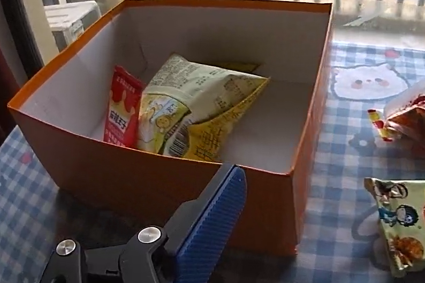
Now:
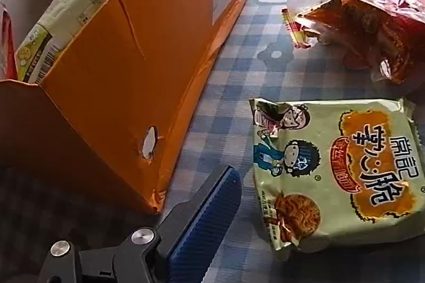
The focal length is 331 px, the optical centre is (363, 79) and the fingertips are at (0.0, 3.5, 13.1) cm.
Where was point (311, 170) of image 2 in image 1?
[414, 223]
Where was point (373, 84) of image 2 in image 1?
out of view
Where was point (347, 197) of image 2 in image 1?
out of view
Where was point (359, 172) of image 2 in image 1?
out of view
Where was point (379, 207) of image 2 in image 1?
out of view
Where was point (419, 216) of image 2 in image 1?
out of view
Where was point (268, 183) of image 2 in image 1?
[389, 231]
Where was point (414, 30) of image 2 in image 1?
out of view
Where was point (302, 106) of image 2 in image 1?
[402, 183]
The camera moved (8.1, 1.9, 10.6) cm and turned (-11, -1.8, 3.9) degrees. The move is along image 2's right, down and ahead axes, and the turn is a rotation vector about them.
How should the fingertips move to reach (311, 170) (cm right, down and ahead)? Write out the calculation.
Same point in image 1: (414, 223)
Lens distortion: too large to triangulate
Depth ~ 15.5 cm
Right of the camera ~ -2.5 cm
Down from the camera ~ 4.5 cm
From the fingertips = (right, down, depth) - fingertips = (-2.5, 4.5, 15.5) - (0.0, 3.5, 13.1) = (-2.5, 1.0, 2.4) cm
Would closing now pinch that exact spot? no
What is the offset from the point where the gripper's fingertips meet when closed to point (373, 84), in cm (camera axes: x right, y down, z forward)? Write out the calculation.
Same point in image 1: out of view, so can't triangulate
Depth ~ 21.2 cm
Right of the camera = (x - centre x) * depth / focal length = (373 - 363) * 21.2 / 331 = 0.6 cm
Down from the camera = (y - centre y) * depth / focal length = (84 - 79) * 21.2 / 331 = 0.3 cm
From the fingertips = (right, down, depth) - fingertips = (0.6, 0.3, 21.2) - (0.0, 3.5, 13.1) = (0.6, -3.2, 8.1) cm
Would closing now pinch that exact spot? no
